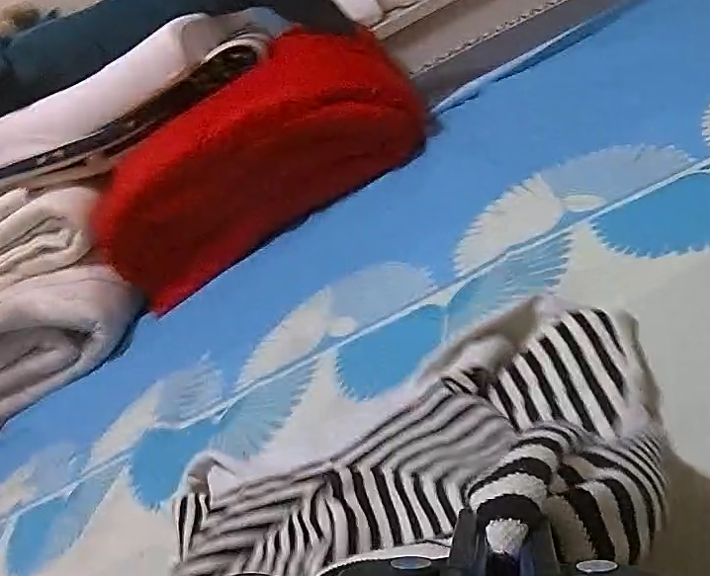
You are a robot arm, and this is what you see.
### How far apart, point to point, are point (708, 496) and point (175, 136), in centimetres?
102.7

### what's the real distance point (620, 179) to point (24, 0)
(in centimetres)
147.6

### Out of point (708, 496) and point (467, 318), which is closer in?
point (708, 496)

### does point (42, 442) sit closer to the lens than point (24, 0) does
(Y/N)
Y

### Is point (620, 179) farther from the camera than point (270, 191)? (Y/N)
N

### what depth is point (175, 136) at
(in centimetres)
119.1

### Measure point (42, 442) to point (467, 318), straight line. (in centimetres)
84.7

